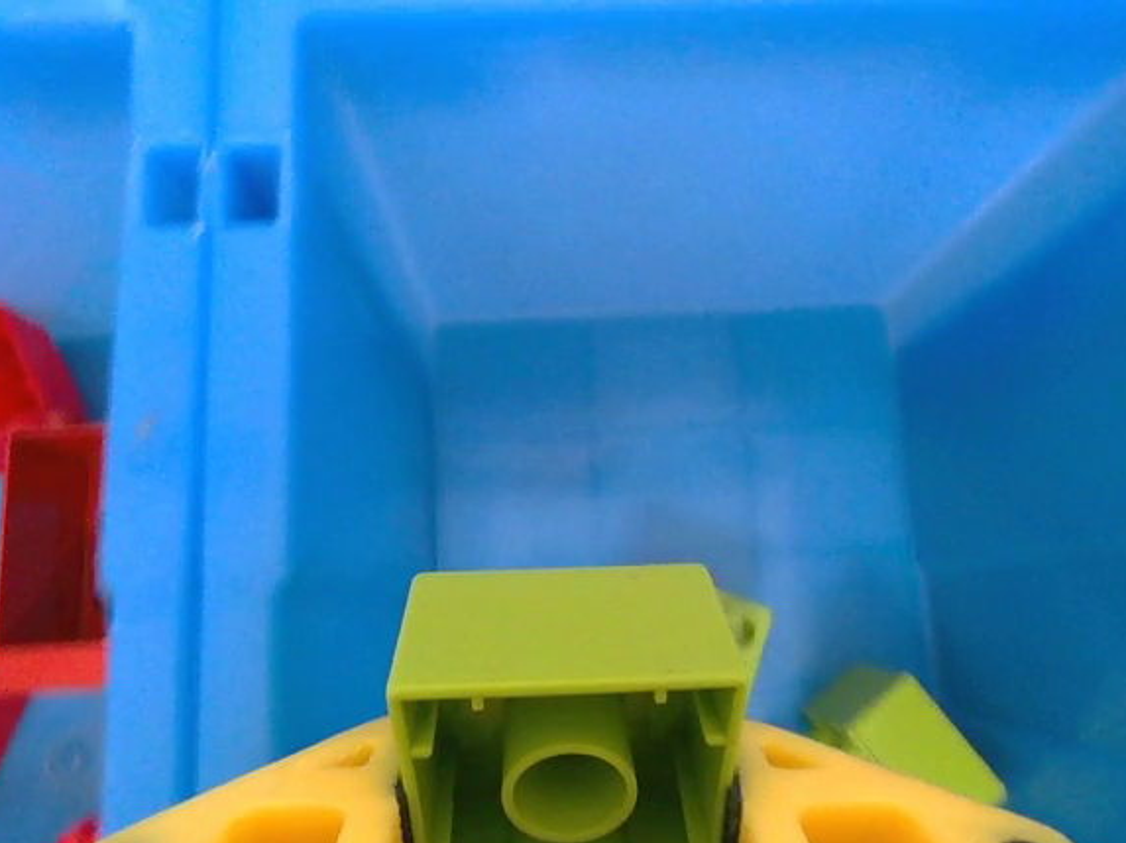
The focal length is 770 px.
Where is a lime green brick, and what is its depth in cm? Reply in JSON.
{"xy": [561, 639], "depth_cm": 7.4}
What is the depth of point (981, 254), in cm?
16.6
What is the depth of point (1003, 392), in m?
0.16
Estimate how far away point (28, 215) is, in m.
0.15
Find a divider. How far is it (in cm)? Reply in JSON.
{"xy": [213, 393], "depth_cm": 9.4}
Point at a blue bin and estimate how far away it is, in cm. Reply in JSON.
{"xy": [596, 179], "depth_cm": 14.4}
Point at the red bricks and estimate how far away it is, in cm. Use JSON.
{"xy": [32, 551], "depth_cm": 17.4}
